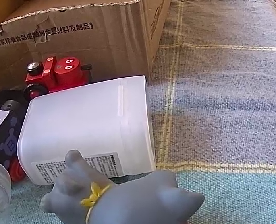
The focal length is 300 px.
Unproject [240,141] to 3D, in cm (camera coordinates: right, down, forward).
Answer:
(7.2, 1.9, 20.1)

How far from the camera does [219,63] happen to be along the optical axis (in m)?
0.273

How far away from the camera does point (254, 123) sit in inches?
8.30

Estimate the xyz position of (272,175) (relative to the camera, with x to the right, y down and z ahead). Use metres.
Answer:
(0.086, 0.038, 0.176)

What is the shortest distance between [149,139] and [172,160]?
3.7 centimetres

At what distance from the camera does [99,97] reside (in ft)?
0.630

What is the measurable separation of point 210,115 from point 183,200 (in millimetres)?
111

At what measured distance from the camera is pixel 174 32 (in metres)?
0.326

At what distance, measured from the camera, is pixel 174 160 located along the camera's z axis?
197 millimetres

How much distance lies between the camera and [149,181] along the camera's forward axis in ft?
0.432

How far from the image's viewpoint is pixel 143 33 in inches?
8.96

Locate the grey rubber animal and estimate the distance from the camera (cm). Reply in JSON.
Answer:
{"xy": [139, 221], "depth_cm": 12.1}

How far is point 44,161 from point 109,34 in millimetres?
107

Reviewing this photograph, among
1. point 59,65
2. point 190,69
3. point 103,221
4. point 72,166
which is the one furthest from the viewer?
point 190,69

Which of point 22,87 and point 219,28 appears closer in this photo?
point 22,87

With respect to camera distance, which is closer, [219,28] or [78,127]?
[78,127]

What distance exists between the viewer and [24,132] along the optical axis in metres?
0.182

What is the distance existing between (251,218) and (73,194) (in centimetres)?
10.1
